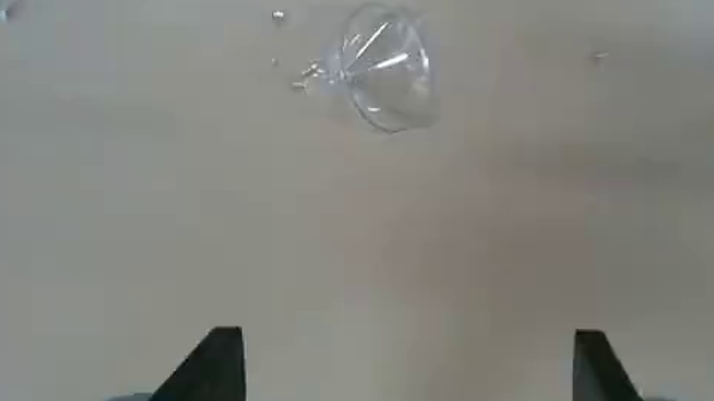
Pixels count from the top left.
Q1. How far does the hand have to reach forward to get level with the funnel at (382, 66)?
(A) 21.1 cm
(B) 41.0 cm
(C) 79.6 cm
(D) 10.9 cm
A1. B

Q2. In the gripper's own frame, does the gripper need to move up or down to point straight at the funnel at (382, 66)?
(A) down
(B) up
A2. B

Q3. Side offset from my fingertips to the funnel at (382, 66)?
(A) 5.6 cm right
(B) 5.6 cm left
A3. B

